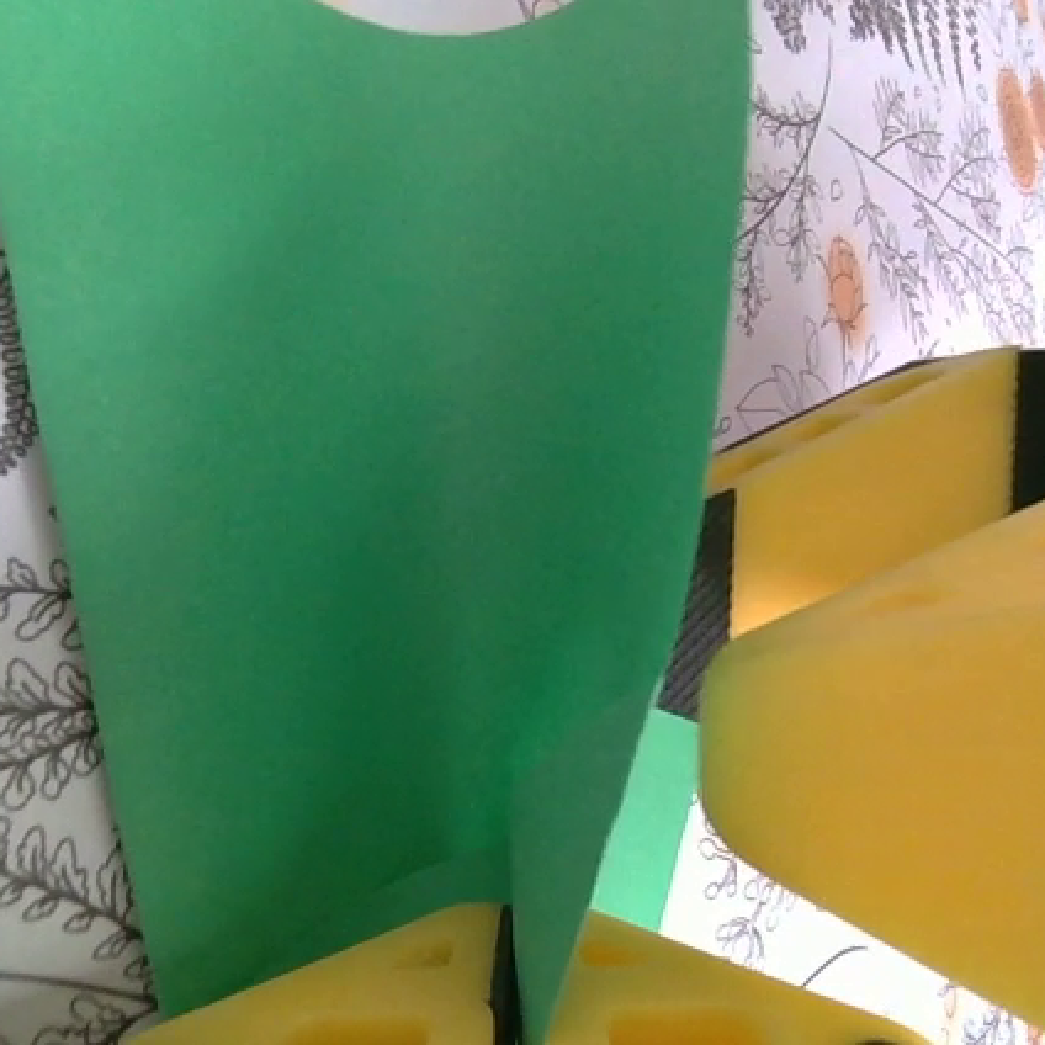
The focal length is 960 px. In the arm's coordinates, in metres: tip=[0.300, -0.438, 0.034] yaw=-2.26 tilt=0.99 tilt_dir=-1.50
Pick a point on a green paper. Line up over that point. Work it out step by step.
Green paper: at (373, 294)
Spot straight below the gripper: (517, 944)
Error right in the picture ≈ -0.016 m
Error up in the picture ≈ 0.063 m
Picture right, in the arm's axes = (cos(yaw), sin(yaw)) = (cos(-2.26), sin(-2.26)) = (-0.636, -0.772)
Picture up, in the arm's axes = (-sin(yaw), cos(yaw)) = (0.772, -0.636)
Move = error right · picture right + error up · picture up = -0.016 · (-0.636, -0.772) + 0.063 · (0.772, -0.636) = (0.059, -0.028) m
New position = tip + move = (0.300, -0.438) + (0.059, -0.028) = (0.359, -0.466) m
Length of the move = √(0.059² + (-0.028)²) = 0.065 m
Lined up to begin with (within 0.02 m)? 0.065 ≥ 0.02, so no
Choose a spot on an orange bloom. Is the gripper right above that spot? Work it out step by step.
Orange bloom: at (1014, 104)
Spot straight below the gripper: (517, 944)
Error right in the picture ≈ 0.259 m
Error up in the picture ≈ 0.229 m
Picture right, in the arm's axes = (cos(yaw), sin(yaw)) = (cos(-2.26), sin(-2.26)) = (-0.636, -0.772)
Picture up, in the arm's axes = (-sin(yaw), cos(yaw)) = (0.772, -0.636)
Move = error right · picture right + error up · picture up = 0.259 · (-0.636, -0.772) + 0.229 · (0.772, -0.636) = (0.012, -0.346) m
New position = tip + move = (0.300, -0.438) + (0.012, -0.346) = (0.312, -0.784) m
Length of the move = √(0.012² + (-0.346)²) = 0.346 m
Lined up (within 0.02 m)? 0.346 ≥ 0.02, so no
